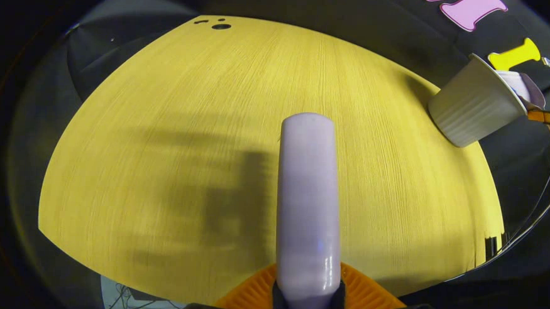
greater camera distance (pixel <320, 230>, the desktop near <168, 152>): desktop near <168, 152>
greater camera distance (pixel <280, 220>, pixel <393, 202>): pixel <393, 202>
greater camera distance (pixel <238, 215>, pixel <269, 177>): pixel <269, 177>
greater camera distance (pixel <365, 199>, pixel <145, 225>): pixel <365, 199>
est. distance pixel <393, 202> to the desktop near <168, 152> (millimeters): 298
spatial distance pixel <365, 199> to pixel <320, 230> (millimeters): 160
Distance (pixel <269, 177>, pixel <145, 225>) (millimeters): 151
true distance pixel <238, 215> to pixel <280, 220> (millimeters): 95
